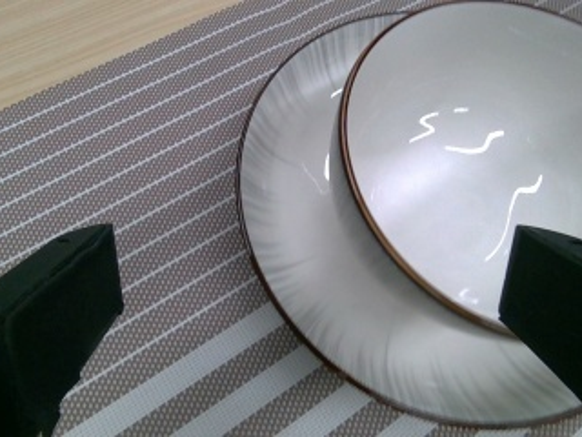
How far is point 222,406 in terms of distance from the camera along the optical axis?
0.518 feet

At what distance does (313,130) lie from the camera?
19.2 cm

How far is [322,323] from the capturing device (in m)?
0.152

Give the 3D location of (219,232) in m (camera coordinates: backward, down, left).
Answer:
(-0.182, 0.006, 0.033)

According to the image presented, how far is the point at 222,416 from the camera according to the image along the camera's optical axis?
0.514 ft

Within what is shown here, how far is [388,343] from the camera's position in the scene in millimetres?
157

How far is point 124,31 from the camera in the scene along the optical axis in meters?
0.215

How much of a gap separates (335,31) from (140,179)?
116 millimetres

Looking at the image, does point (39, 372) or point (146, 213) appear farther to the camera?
point (146, 213)

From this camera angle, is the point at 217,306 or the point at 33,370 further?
the point at 217,306

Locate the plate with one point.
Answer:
(299, 274)

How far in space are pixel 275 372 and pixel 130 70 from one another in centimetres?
16.9

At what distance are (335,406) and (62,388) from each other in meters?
0.122

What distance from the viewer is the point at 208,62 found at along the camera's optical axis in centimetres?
21.2

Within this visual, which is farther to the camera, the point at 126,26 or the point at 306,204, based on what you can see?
the point at 126,26

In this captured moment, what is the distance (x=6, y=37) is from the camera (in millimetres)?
207

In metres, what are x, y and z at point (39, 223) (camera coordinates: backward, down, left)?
(-0.175, 0.002, 0.115)

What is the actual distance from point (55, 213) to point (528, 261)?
0.184 metres
